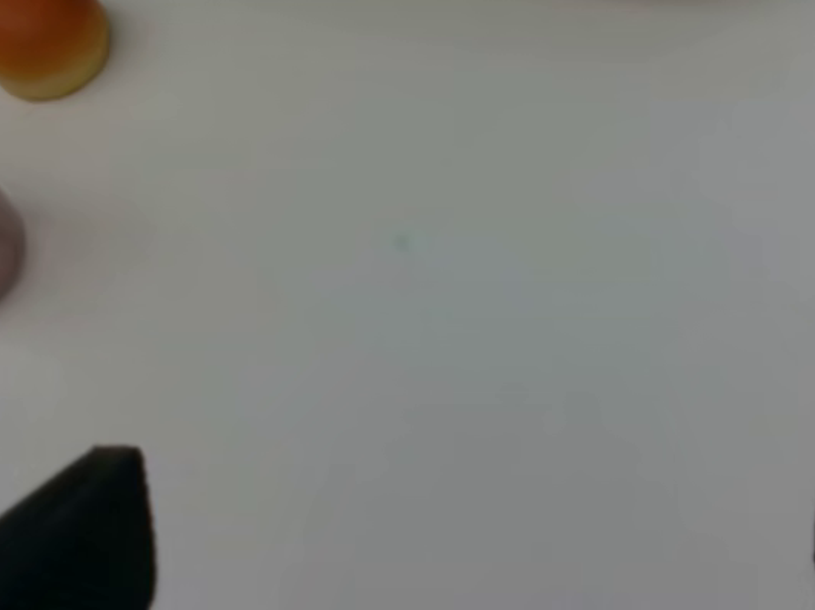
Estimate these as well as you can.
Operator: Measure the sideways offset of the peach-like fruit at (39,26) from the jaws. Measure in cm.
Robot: left 20.2
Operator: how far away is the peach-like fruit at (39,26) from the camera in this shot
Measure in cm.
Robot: 44.9
